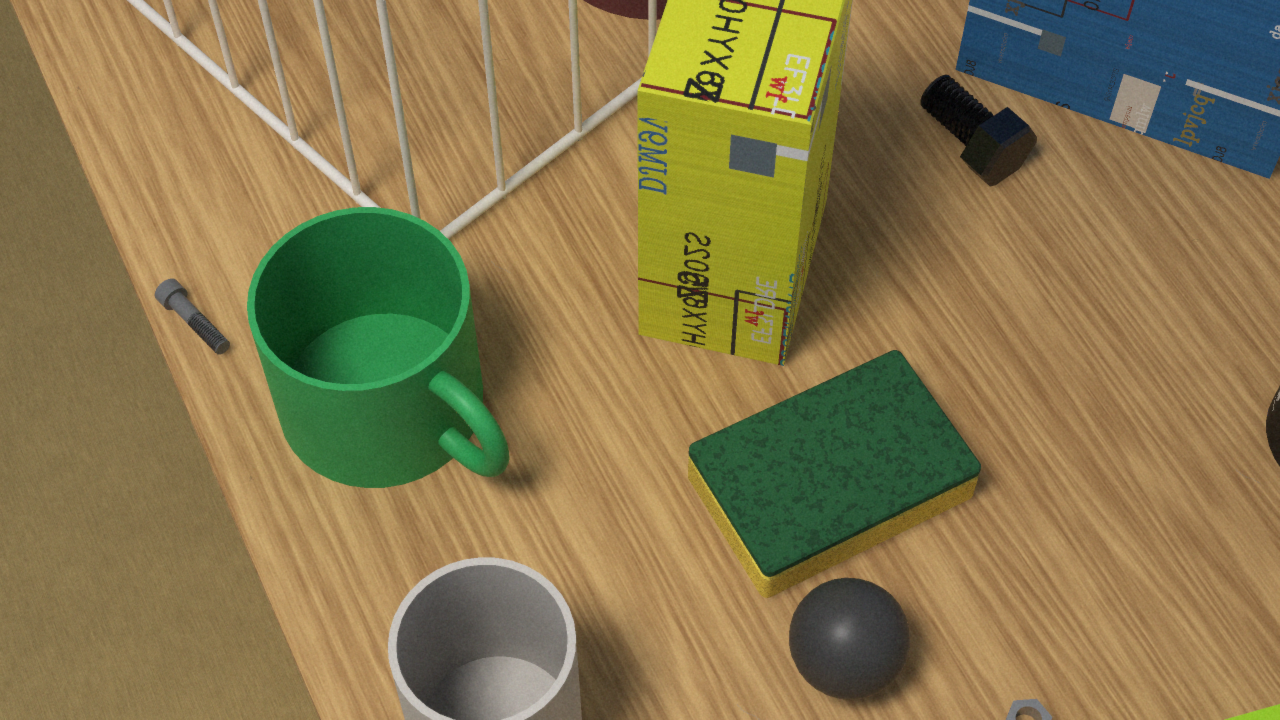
In camera coordinates, the ball seen at 849,638 has a depth of 29.0 inches.
In camera coordinates, the bolt seen at 980,130 has a depth of 34.9 inches.
In camera coordinates, the surface at 684,281 has a depth of 32.3 inches.
In camera coordinates, the surface at 509,489 has a depth of 32.4 inches.
In camera coordinates, the sponge seen at 832,472 has a depth of 31.4 inches.
In camera coordinates, the surface at 480,257 has a depth of 34.9 inches.
Of the two, the surface at 626,207 and the surface at 439,373, the one nearest the camera is the surface at 439,373.
